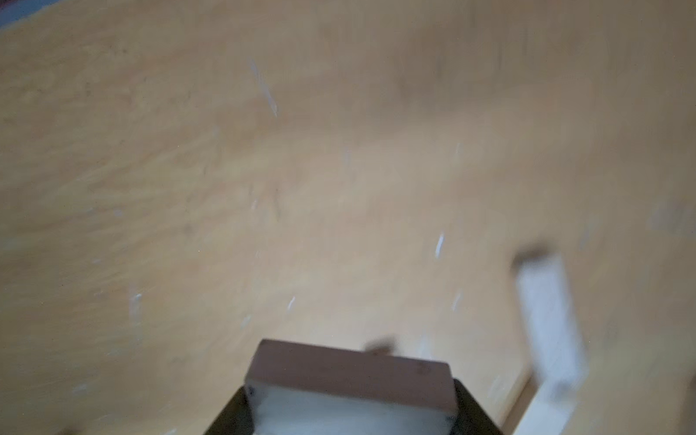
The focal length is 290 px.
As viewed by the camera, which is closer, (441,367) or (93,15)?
(441,367)

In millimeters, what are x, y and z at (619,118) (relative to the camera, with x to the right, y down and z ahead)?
(208, -70, 232)

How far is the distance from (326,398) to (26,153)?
0.403m

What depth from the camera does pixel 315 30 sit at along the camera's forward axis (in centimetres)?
26.1

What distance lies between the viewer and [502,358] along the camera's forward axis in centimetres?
23.8

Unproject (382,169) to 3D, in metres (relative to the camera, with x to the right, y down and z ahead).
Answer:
(0.029, -0.037, 0.250)

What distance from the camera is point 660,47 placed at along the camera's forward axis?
0.753ft

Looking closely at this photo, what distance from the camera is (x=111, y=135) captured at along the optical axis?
28.4 cm

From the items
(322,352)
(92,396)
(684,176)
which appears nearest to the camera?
(322,352)

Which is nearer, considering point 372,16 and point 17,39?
point 372,16

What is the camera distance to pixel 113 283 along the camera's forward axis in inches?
11.10

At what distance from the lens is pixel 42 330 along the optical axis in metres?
0.291

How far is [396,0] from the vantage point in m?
0.253

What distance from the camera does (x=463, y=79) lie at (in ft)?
0.804

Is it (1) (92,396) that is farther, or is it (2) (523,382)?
(1) (92,396)

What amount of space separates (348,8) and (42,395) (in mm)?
466

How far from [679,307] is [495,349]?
0.137 m

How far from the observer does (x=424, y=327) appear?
245 millimetres

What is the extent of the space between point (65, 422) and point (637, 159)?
1.861ft

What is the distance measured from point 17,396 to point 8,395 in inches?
0.47

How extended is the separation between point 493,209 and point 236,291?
233 millimetres

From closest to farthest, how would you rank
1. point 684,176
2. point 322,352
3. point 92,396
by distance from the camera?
point 322,352 → point 684,176 → point 92,396

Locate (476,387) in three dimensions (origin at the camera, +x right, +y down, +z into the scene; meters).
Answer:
(0.107, 0.133, 0.240)
